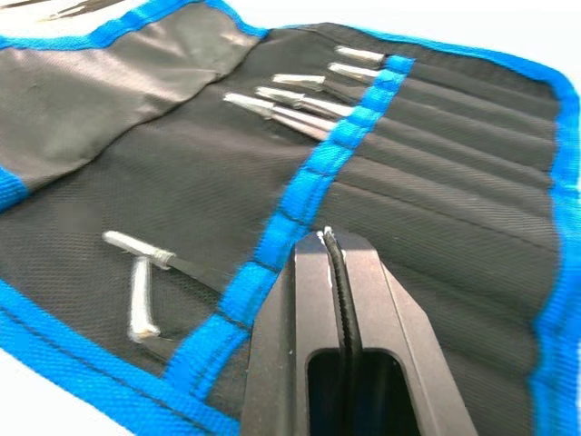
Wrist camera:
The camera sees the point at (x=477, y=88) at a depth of 0.160 metres.
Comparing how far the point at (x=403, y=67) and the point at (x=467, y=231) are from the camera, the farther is the point at (x=403, y=67).
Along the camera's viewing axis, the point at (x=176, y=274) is 0.101 metres out.
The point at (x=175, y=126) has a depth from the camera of 0.144 metres.
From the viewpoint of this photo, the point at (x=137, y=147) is 0.131 metres away.
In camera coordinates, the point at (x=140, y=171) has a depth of 0.125 metres.
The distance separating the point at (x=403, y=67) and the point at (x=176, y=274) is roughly 0.141 metres.
